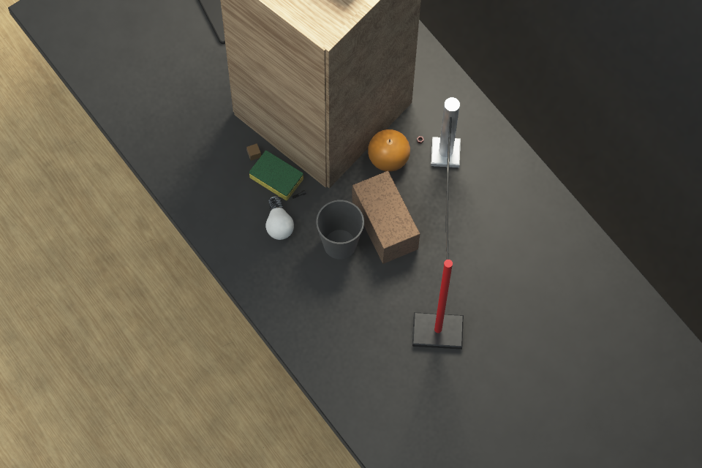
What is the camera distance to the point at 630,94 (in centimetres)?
360.4

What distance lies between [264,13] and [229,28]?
18.6 cm

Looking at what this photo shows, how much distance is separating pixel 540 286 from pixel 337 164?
18.20 inches

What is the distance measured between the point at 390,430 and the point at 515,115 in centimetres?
108.4

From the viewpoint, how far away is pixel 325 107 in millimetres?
3260

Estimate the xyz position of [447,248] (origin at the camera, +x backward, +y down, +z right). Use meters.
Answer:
(-3.218, 0.027, 0.172)

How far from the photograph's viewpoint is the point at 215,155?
11.827 ft

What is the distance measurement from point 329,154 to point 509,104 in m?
0.87

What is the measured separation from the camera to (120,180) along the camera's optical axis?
4.33 metres

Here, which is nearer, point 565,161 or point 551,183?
point 551,183

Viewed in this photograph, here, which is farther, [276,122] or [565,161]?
[565,161]

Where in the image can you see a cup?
(340, 228)

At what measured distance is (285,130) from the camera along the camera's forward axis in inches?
137.64

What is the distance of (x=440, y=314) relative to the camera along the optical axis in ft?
10.99

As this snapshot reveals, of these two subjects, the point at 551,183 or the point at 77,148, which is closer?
the point at 551,183

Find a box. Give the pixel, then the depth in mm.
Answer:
(386, 217), 3469 mm

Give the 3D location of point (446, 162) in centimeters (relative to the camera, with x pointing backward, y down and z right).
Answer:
(-358.6, -14.2, 19.0)

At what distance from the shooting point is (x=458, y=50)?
426.2cm

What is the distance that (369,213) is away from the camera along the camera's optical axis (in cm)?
347.2
